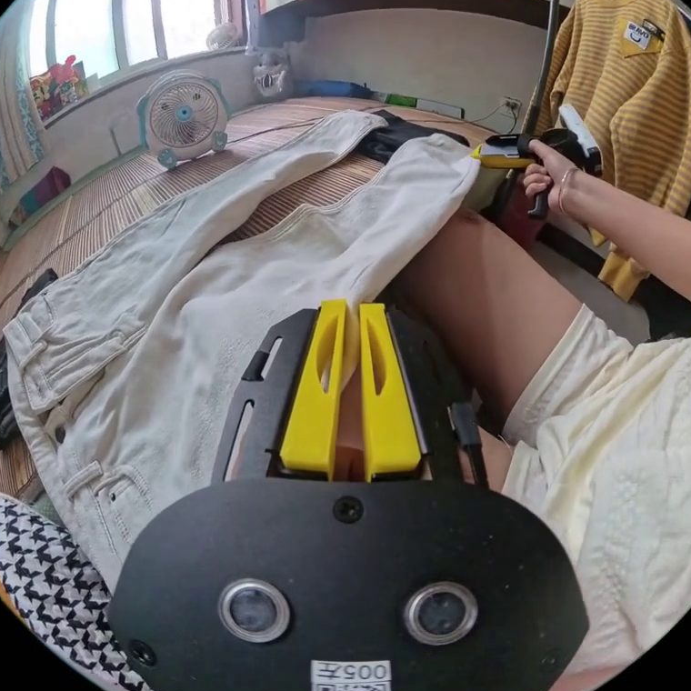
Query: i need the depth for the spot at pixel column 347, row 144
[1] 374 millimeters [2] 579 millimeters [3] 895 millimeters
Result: [2]
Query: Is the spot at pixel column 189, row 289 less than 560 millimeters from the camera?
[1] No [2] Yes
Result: [2]
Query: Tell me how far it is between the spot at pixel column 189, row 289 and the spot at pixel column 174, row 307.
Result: 32 millimeters
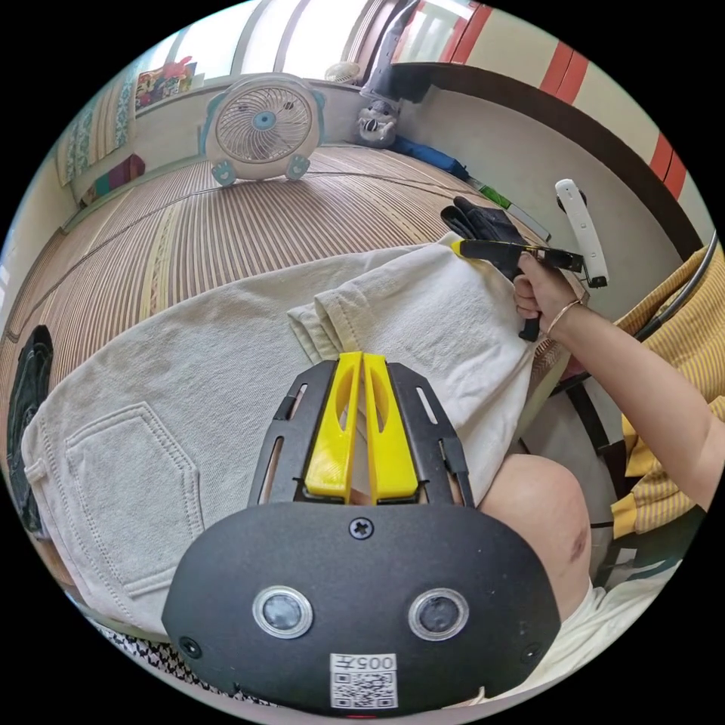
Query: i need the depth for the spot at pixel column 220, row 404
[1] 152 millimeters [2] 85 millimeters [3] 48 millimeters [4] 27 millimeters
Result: [1]
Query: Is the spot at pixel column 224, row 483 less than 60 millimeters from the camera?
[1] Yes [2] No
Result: [2]
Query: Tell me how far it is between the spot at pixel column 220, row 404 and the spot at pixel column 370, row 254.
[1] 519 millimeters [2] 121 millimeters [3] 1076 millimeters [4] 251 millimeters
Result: [4]
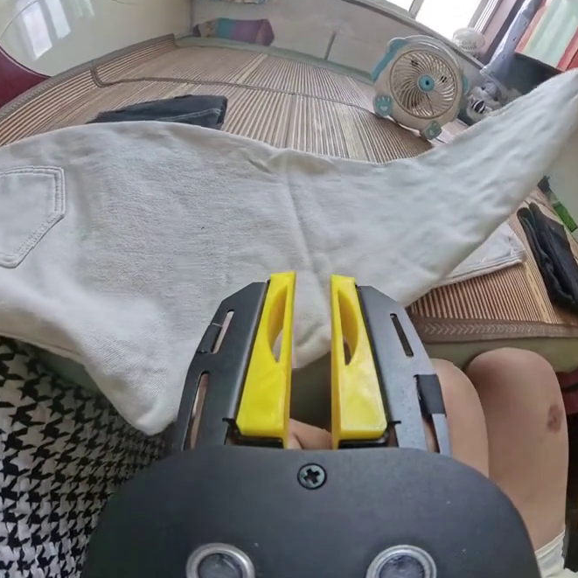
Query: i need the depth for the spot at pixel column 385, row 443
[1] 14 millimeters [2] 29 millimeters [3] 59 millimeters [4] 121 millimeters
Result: [3]
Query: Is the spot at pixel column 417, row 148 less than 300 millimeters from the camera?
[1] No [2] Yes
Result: [1]
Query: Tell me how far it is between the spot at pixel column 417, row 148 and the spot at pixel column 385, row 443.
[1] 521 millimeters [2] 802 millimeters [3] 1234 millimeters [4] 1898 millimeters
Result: [2]
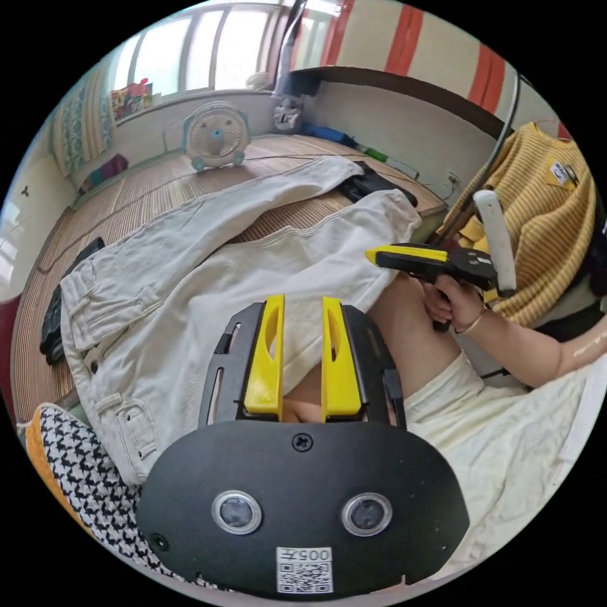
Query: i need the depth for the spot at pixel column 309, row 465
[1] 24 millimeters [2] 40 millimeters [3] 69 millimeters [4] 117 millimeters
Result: [2]
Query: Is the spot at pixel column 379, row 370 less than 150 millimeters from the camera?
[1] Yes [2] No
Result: [1]
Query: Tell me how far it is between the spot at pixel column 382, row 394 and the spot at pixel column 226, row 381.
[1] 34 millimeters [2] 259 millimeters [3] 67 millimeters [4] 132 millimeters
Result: [3]
